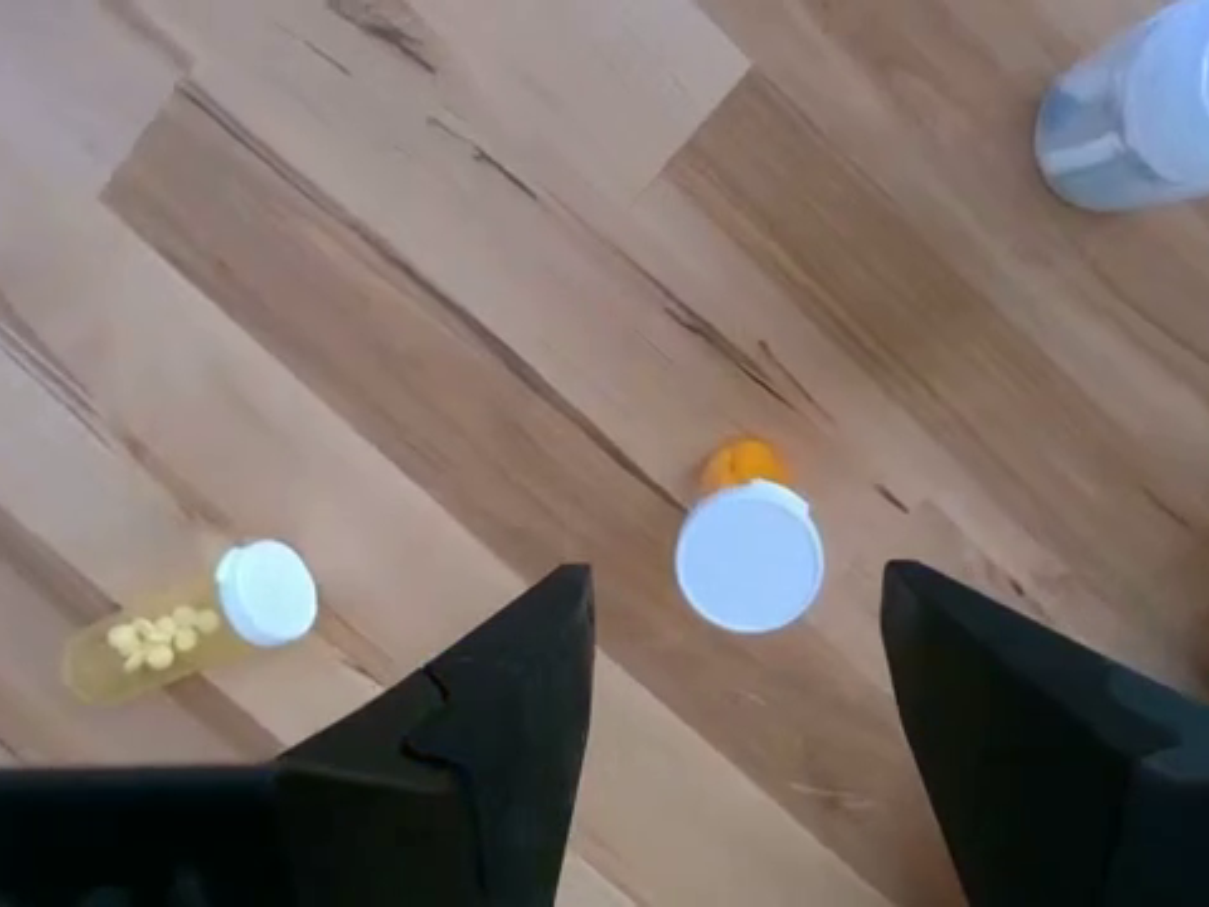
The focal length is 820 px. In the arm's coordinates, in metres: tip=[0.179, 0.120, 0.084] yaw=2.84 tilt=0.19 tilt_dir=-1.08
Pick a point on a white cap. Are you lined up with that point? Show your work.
White cap: at (749, 555)
Spot straight below the gripper: (760, 515)
Gap right in the picture ≈ -0.002 m
Gap up in the picture ≈ -0.008 m
Picture right, in the arm's axes = (cos(yaw), sin(yaw)) = (cos(2.84), sin(2.84)) = (-0.955, 0.297)
Picture up, in the arm's axes = (-sin(yaw), cos(yaw)) = (-0.297, -0.955)
Move = gap right × picture right + gap up × picture up = -0.002 × (-0.955, 0.297) + (-0.008) × (-0.297, -0.955) = (0.004, 0.007) m
Goal = tip + move = (0.179, 0.120) + (0.004, 0.007) = (0.183, 0.127) m
Length of the move = √(0.004² + 0.007²) = 0.008 m
Lined up (within 0.02 m)? 0.008 < 0.02, so yes
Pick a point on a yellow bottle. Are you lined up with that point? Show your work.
Yellow bottle: at (192, 626)
Spot straight below the gripper: (760, 515)
Gap right in the picture ≈ -0.158 m
Gap up in the picture ≈ -0.055 m
Picture right, in the arm's axes = (cos(yaw), sin(yaw)) = (cos(2.84), sin(2.84)) = (-0.955, 0.297)
Picture up, in the arm's axes = (-sin(yaw), cos(yaw)) = (-0.297, -0.955)
Move = gap right × picture right + gap up × picture up = -0.158 × (-0.955, 0.297) + (-0.055) × (-0.297, -0.955) = (0.167, 0.006) m
Goal = tip + move = (0.179, 0.120) + (0.167, 0.006) = (0.346, 0.126) m
Length of the move = √(0.167² + 0.006²) = 0.167 m
Lined up (within 0.02 m)? 0.167 ≥ 0.02, so no
